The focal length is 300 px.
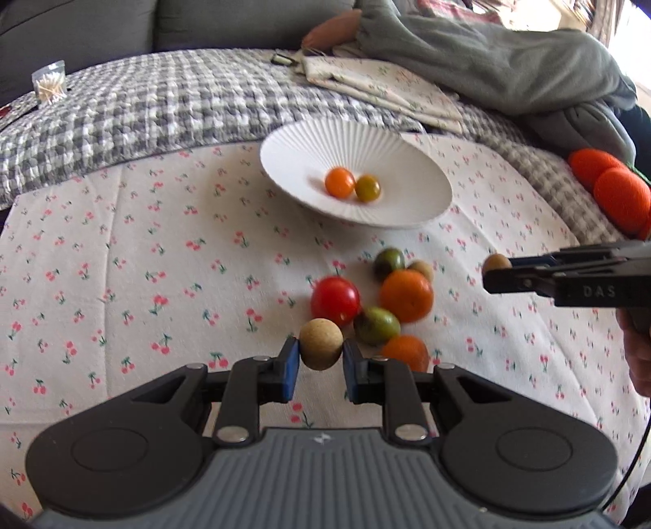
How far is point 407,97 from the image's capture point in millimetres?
502

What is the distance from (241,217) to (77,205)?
0.209 meters

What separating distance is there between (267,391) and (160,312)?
154 millimetres

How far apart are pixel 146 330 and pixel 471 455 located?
0.722 ft

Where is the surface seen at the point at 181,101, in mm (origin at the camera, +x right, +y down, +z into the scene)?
(-192, -237, 335)

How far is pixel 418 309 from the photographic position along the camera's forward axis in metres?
0.218

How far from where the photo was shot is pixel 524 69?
452 millimetres

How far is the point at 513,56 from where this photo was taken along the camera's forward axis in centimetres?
46.2

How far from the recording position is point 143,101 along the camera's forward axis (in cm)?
31.5

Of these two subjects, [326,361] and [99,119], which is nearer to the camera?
[326,361]

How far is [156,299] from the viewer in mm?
215

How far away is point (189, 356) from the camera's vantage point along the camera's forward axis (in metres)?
0.193

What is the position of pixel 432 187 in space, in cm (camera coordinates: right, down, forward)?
(12.9, -10.0, 32.6)

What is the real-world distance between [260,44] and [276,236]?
71.5 centimetres

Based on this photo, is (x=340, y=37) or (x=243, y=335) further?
(x=340, y=37)

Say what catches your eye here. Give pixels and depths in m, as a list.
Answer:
- white ribbed plate (419, 191): 0.328 m
- grey checked blanket (142, 114): 0.311 m
- orange tomato (340, 182): 0.306 m
- pale tan round fruit (321, 344): 0.142 m
- grey garment (529, 69): 0.448 m
- red tomato (336, 300): 0.210 m

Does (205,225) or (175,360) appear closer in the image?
(175,360)

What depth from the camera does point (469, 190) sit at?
0.398 meters
